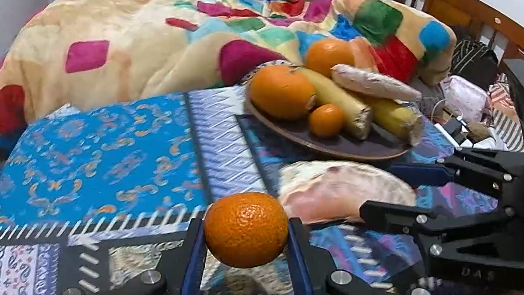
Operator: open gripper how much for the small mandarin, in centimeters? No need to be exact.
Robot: Roughly 4 cm.
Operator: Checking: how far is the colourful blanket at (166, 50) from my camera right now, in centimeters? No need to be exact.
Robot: Roughly 48 cm.
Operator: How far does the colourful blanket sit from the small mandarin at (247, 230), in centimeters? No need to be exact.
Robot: Roughly 47 cm.
